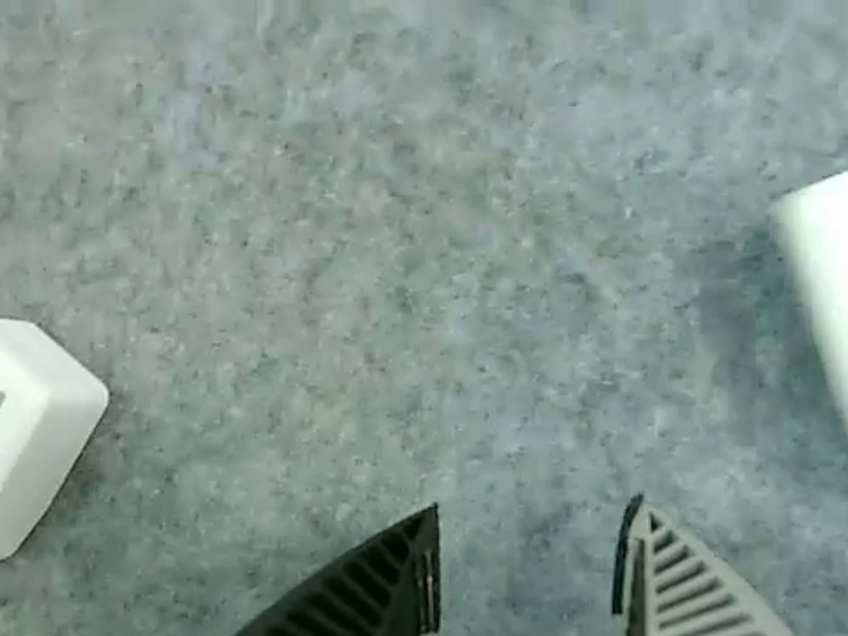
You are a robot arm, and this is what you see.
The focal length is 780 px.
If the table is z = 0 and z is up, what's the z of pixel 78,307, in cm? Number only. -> 0.0
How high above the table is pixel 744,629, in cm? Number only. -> 3.9
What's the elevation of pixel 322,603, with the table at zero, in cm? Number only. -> 4.6
